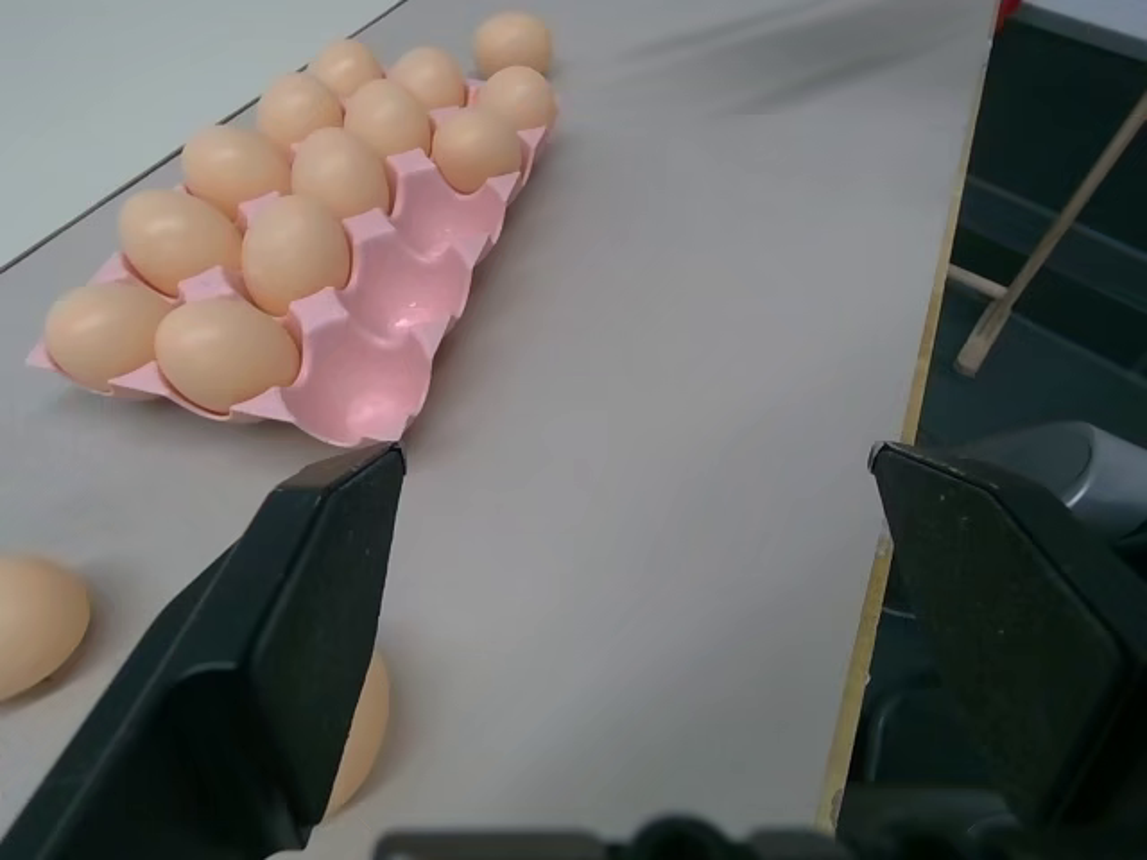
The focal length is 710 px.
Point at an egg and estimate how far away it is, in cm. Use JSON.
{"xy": [221, 350], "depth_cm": 22.3}
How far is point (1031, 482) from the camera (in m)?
0.080
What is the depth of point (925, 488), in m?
0.091
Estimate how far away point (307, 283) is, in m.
0.251
